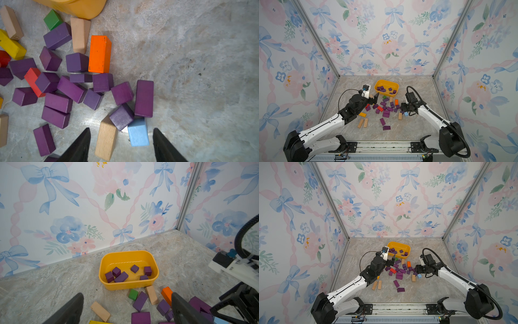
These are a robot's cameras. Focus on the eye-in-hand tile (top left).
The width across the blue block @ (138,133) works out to 3.3 cm.
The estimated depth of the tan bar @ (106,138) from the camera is 16.6 cm.
